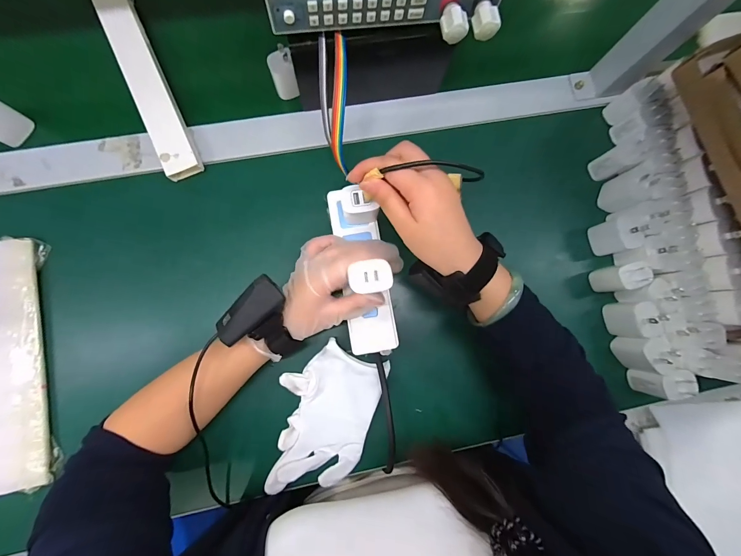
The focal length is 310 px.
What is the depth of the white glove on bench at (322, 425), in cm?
35.7
